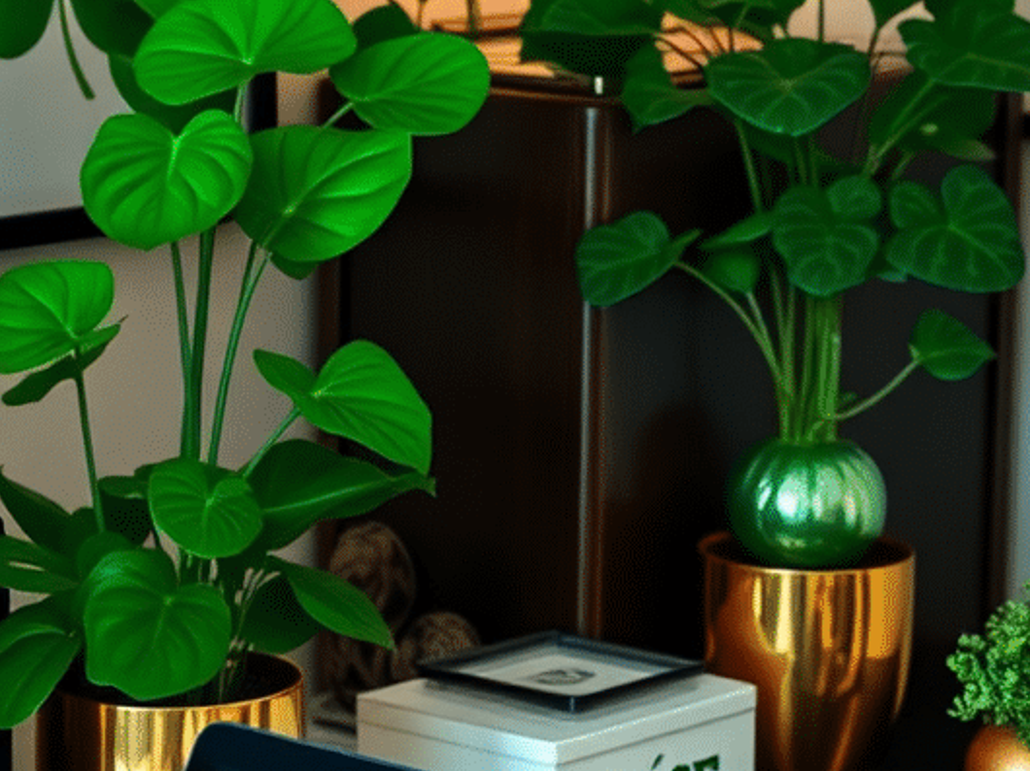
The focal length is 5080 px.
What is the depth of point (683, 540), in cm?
276.3
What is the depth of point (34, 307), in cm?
227.3
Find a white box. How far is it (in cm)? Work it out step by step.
Location: (587, 750)
Endpoints: (358, 721), (751, 770)
Span in the image = √((751 - 358)² + (770 - 721)²) = 396 px
True span ≈ 19.5 cm
Depth = focal length × true span / span in the image = 5080 × 19.5 / 396 = 250.2 cm
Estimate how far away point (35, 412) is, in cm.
265.0
